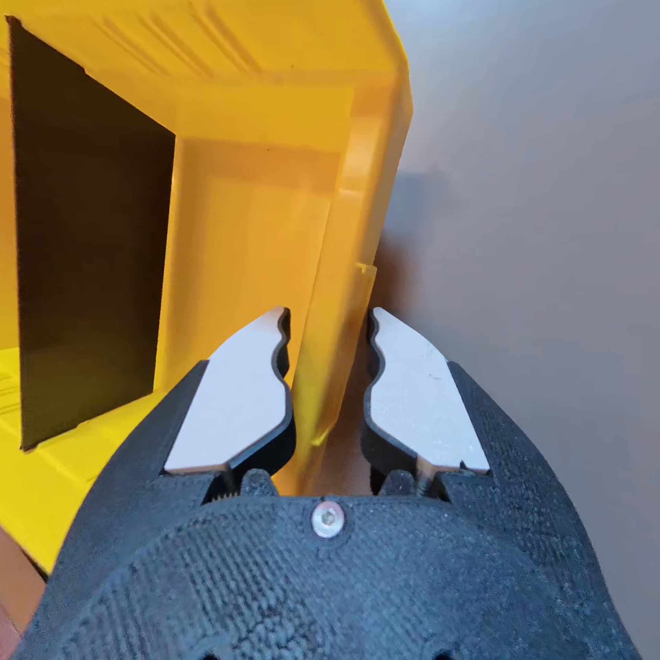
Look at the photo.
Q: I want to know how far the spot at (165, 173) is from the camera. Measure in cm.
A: 17.5 centimeters
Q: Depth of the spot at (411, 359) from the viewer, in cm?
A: 9.4 centimeters
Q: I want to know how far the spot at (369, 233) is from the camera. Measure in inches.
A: 4.1 inches
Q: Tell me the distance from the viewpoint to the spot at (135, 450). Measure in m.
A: 0.065 meters
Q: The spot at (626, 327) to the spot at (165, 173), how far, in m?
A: 0.253 meters
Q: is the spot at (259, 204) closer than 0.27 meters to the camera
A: Yes
